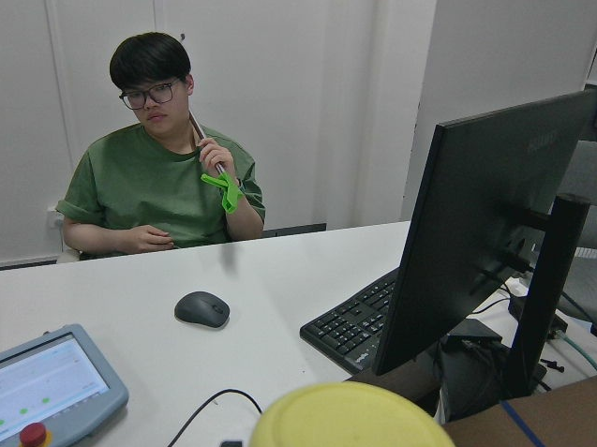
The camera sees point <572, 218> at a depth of 55.9 centimeters.
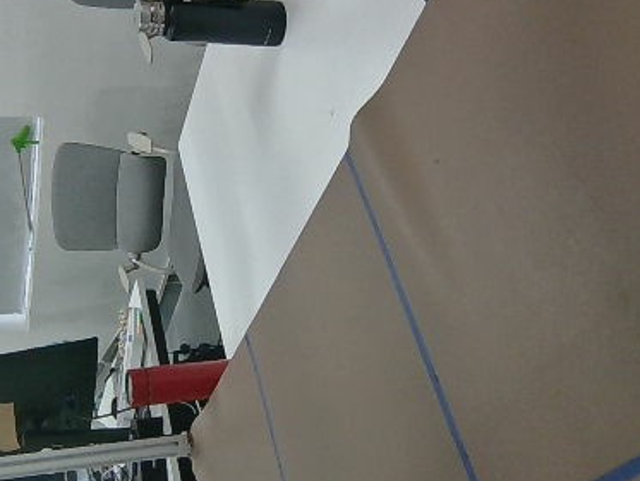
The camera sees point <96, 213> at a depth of 303.0 centimeters.
